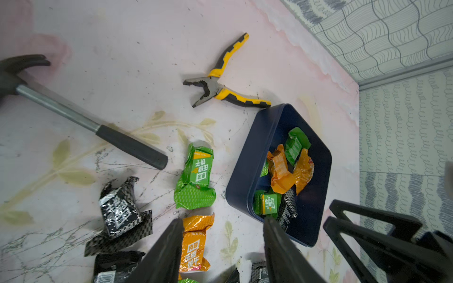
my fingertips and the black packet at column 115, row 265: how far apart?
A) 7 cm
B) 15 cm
B)
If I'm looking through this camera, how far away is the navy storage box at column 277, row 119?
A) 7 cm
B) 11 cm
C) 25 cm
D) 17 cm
C)
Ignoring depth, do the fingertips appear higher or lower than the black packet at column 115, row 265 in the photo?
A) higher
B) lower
A)
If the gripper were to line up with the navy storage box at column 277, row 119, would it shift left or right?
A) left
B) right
B)
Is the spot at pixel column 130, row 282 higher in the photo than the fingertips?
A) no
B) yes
A)
